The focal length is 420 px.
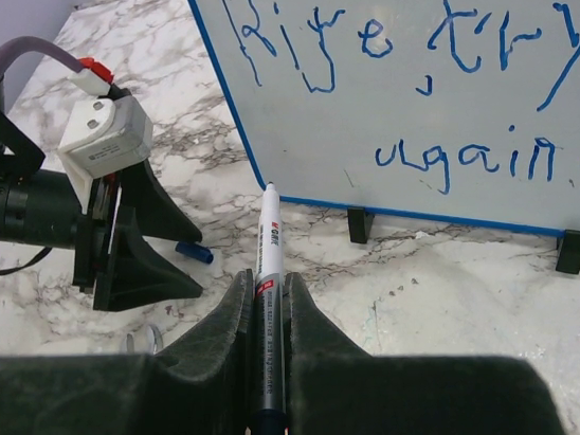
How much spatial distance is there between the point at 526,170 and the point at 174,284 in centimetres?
26.3

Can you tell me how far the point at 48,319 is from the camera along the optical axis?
44.8 centimetres

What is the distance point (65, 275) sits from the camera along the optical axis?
0.468 meters

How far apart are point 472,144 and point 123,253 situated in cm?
24.2

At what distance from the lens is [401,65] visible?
232 mm

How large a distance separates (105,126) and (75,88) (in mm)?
506

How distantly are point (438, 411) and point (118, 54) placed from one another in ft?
2.412

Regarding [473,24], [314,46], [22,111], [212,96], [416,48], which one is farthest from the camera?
[22,111]

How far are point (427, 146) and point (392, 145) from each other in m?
0.023

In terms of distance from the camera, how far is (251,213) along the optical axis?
0.395 metres

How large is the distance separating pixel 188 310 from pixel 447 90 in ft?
0.910

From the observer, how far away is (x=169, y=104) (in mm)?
533

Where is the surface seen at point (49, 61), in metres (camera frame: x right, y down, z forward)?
(-0.434, -0.280, 0.748)

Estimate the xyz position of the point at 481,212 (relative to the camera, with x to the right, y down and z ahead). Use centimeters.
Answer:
(12.7, -0.3, 27.3)

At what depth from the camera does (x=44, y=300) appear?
463mm

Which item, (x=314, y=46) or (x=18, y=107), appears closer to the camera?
(x=314, y=46)

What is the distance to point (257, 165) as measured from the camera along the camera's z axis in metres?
0.348

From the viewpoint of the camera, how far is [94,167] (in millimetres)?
247

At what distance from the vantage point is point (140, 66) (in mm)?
607

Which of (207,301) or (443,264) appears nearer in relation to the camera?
(443,264)

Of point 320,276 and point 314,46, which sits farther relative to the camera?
point 320,276

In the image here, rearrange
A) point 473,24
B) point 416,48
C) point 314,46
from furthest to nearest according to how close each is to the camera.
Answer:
point 314,46 > point 416,48 > point 473,24

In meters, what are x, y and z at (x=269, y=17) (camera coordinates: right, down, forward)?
(-0.012, -0.120, 0.252)
